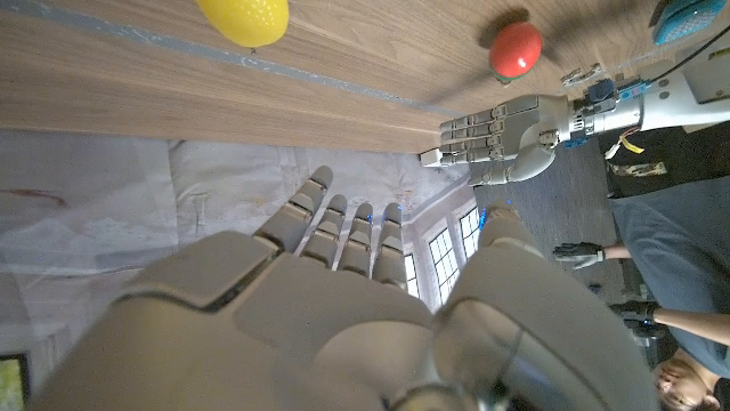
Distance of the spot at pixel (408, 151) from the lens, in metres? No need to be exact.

It's 0.84 metres away.

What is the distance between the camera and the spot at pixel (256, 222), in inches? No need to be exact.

Looks like 20 inches.

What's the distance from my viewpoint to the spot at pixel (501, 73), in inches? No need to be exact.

It's roughly 13 inches from the lens.

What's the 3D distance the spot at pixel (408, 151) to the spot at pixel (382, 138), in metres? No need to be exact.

I'd say 0.20 metres.

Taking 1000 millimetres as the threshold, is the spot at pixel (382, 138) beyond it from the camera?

No.

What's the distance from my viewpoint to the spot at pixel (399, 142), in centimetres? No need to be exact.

72 centimetres.

